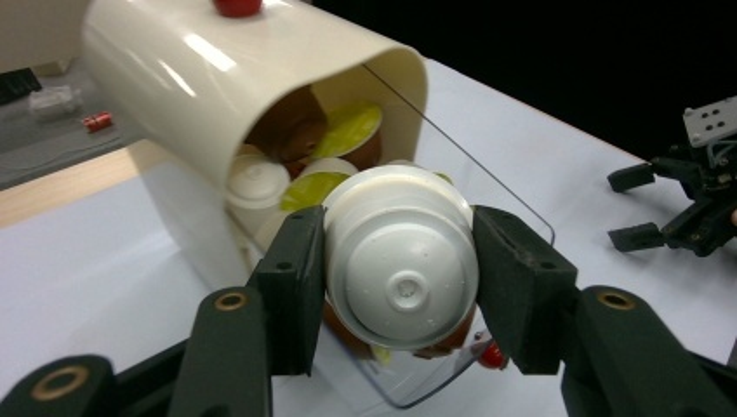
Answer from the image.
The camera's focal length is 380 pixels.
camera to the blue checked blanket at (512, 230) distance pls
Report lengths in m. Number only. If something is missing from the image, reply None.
None

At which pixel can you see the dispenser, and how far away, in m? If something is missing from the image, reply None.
(200, 79), 0.148 m

